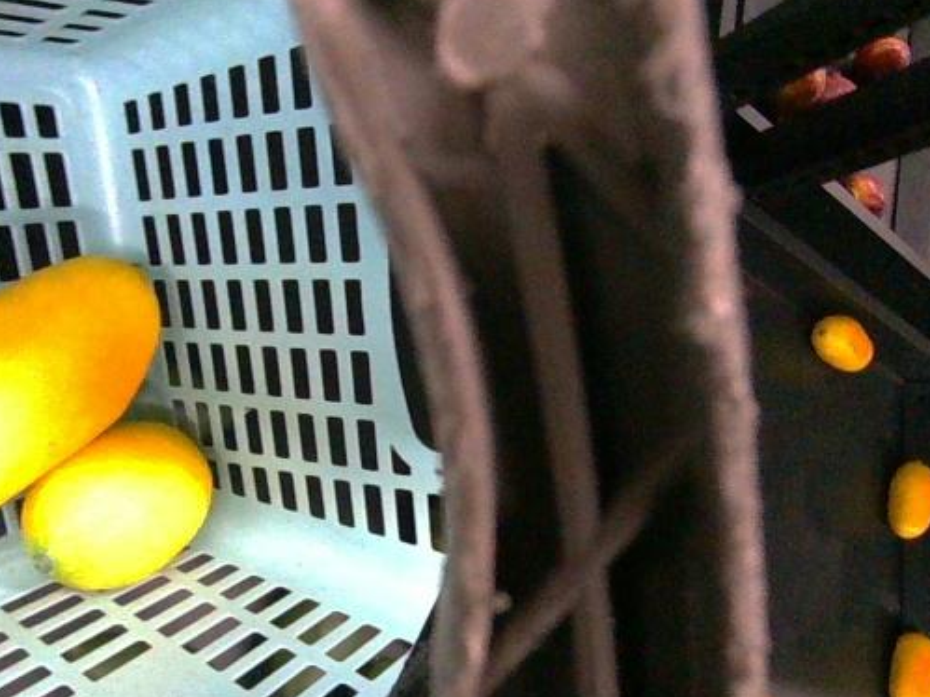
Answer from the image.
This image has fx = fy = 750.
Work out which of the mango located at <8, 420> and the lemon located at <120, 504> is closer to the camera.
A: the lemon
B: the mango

B

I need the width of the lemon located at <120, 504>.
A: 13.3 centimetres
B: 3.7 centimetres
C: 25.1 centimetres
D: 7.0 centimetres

D

